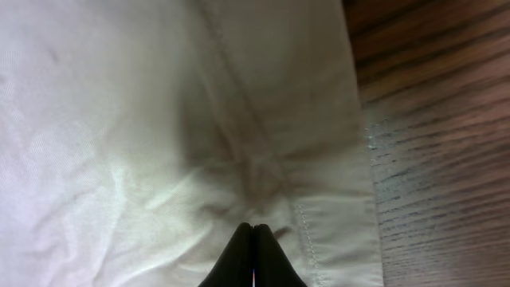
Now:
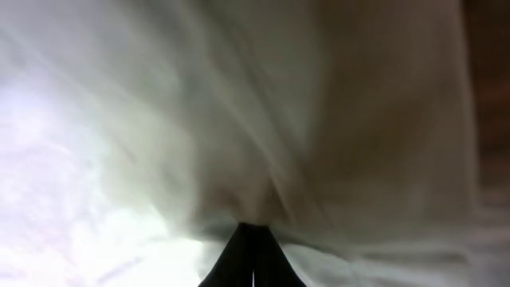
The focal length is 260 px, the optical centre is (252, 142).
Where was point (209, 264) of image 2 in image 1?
[135, 172]
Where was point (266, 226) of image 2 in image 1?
on the gripper
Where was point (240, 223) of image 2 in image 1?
on the gripper
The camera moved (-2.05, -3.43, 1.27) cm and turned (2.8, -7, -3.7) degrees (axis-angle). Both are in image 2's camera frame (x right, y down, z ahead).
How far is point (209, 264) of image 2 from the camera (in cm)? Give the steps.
Same point in image 1: (135, 172)
Lens distortion: small
Without the rotation = (135, 172) rotated by (-2.8, 7, 3.7) degrees = (169, 177)
Parallax in y = 177 - 264 = -87 px
Pixels from centre = 177 - 142 = 35 px
Depth = (focal length × move down - pixels from centre × move ahead) / parallax = (260 × (-3.43) - 35 × 1.27) / (-87) = (-891.8 - 44.45) / (-87) = -936.25 / (-87) = 10.8 cm
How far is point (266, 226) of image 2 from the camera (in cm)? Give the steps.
Same point in image 1: it moves with the camera, so can't triangulate
Depth by eye ≈ 8.7 cm
